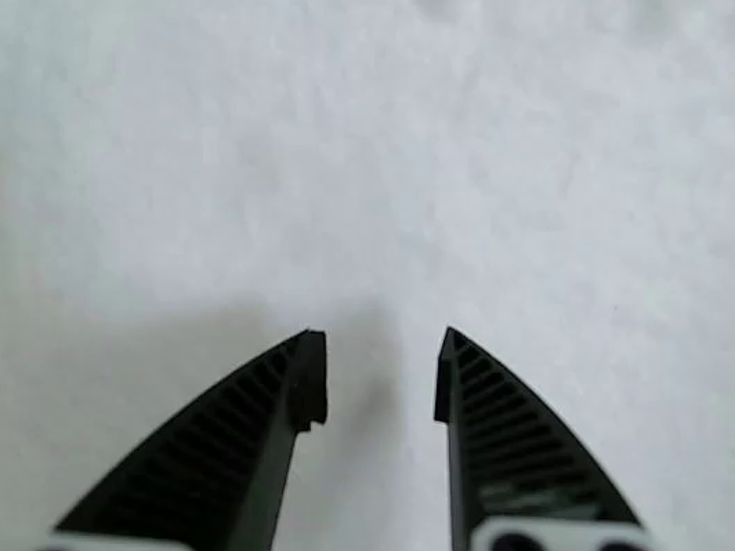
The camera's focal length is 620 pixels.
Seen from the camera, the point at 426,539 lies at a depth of 137 mm.
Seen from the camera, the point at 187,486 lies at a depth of 88 mm.
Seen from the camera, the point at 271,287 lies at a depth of 148 mm.
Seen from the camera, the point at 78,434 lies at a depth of 144 mm.
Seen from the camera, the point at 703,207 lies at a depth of 149 mm.
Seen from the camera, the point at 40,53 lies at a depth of 155 mm.
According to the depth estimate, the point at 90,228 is 150 mm from the camera.
